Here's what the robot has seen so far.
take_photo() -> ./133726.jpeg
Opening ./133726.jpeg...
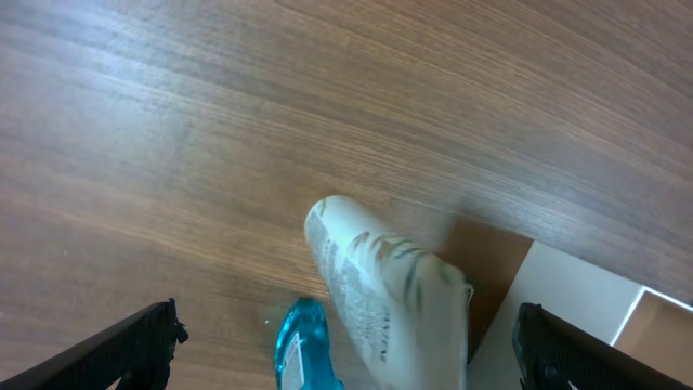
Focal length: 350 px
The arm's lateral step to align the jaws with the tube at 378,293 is one centimetre right.
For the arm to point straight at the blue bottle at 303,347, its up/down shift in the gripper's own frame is thirteen centimetres down.
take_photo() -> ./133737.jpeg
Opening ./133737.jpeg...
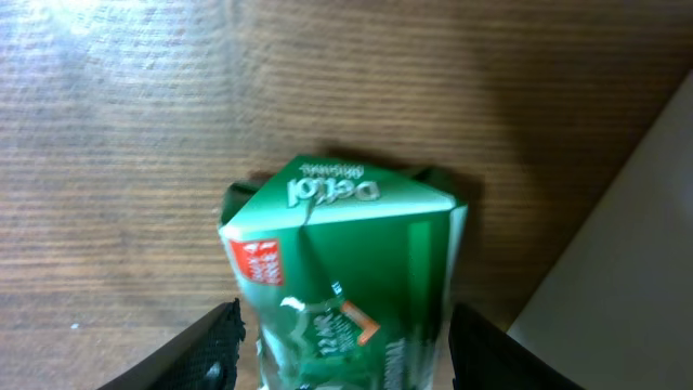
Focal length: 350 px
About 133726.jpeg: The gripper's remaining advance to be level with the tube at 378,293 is two centimetres.
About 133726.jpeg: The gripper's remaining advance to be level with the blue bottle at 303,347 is ten centimetres.
